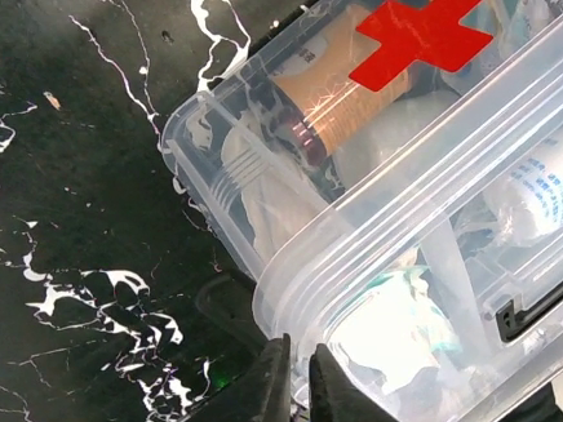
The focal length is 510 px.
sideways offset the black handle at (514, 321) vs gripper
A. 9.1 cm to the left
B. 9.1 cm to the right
B

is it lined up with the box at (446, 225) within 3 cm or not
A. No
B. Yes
A

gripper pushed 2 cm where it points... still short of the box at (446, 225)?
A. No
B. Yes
B

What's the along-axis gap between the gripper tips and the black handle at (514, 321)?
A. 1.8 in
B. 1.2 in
A

